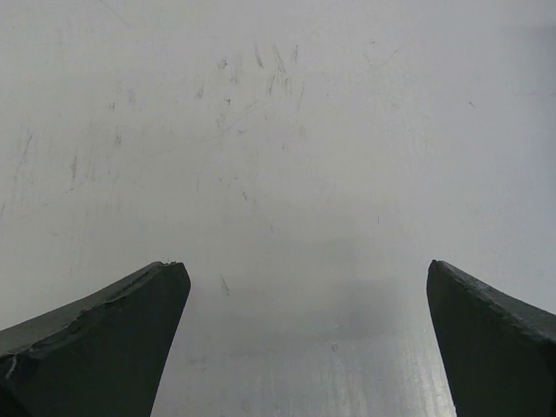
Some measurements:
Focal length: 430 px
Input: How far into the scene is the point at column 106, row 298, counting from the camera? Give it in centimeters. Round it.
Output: ~11 centimeters
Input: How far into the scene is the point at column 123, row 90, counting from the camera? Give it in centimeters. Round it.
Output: ~24 centimeters
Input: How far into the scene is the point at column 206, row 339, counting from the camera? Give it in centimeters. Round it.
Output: ~19 centimeters
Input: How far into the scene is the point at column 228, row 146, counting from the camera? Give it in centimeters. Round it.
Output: ~22 centimeters
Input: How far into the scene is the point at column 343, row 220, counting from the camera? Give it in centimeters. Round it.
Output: ~20 centimeters
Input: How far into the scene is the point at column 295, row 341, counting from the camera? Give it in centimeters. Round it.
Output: ~19 centimeters
